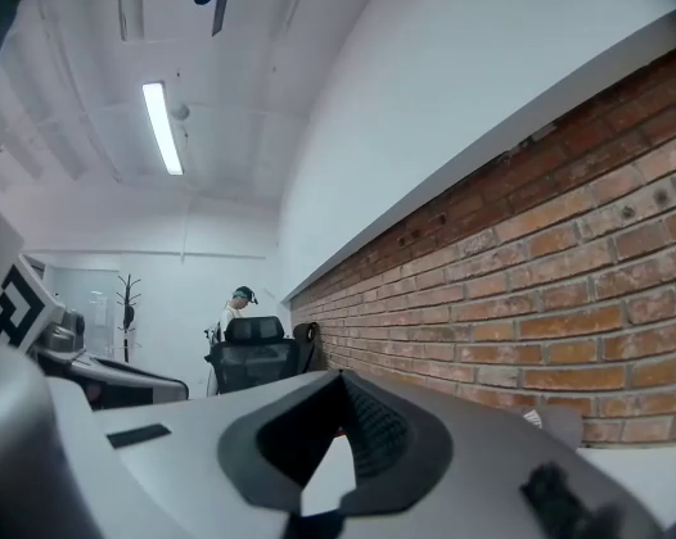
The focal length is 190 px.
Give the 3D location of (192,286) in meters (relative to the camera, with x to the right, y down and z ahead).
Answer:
(-2.144, 0.241, 2.467)

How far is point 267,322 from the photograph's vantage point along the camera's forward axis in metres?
1.212

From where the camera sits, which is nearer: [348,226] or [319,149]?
[348,226]

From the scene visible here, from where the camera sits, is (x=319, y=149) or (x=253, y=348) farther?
(x=319, y=149)

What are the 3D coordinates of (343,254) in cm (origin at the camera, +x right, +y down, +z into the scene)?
(3.0, -7.7, 100.5)

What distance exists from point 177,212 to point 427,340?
370.9 cm

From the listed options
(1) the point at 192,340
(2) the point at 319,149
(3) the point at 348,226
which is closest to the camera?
(3) the point at 348,226

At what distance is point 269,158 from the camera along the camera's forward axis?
2.299 m

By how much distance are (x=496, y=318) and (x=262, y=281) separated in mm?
2990

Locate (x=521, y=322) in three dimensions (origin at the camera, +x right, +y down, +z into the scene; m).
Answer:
(0.418, 0.119, 0.332)

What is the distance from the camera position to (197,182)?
2542mm

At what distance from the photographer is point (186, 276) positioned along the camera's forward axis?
97.12 inches

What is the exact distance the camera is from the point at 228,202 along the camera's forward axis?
117.53 inches

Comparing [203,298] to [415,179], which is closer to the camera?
[415,179]

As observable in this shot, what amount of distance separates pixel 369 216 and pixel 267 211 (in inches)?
118.23

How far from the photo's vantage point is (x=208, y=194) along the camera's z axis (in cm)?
283.8

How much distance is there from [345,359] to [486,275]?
37.46 inches

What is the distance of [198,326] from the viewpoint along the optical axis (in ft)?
7.775

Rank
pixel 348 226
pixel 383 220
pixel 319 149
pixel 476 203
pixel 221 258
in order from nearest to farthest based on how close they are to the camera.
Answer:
pixel 476 203 < pixel 383 220 < pixel 348 226 < pixel 319 149 < pixel 221 258

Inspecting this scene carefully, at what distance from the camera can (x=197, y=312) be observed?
7.922 feet

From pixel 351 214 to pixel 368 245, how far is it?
0.653 ft

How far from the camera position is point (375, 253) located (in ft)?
2.929

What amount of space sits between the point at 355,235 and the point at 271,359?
2.915ft
